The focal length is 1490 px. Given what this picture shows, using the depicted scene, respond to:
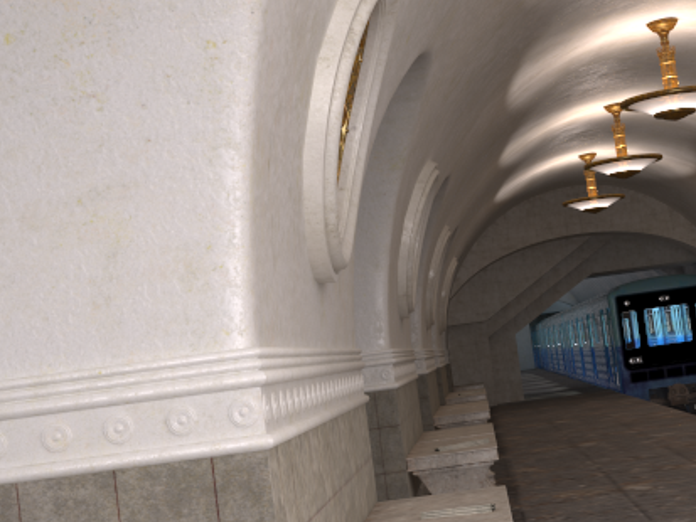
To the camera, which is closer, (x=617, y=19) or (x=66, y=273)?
(x=66, y=273)

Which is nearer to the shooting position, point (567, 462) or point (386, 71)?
point (386, 71)

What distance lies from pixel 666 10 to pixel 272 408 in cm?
1036

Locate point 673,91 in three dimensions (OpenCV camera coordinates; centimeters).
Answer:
(297, -155, 1343)

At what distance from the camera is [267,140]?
4153mm

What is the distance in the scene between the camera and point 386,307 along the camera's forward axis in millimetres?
9875

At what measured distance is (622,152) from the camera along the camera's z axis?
18.7 metres

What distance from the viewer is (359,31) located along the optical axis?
5.06m

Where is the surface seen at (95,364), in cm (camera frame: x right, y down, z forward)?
(-64, 27, 390)

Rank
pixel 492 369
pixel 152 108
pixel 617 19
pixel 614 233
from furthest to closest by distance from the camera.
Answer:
pixel 492 369 → pixel 614 233 → pixel 617 19 → pixel 152 108

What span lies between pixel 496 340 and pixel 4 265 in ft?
88.8

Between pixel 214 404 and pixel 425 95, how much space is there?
558 cm

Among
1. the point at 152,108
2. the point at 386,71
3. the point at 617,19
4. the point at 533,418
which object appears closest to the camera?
the point at 152,108

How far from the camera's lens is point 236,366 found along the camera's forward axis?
385 cm

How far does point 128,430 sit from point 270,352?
43 cm

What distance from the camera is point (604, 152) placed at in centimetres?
2353

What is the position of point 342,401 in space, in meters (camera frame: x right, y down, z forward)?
(-0.02, 0.56, 6.03)

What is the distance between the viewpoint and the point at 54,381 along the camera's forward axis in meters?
3.88

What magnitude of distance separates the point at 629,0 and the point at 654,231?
52.0ft

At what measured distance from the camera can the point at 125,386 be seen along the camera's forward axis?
388 centimetres

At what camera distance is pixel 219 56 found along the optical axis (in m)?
3.82

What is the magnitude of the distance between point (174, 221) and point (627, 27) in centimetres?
1071

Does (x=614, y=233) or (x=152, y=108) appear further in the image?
(x=614, y=233)
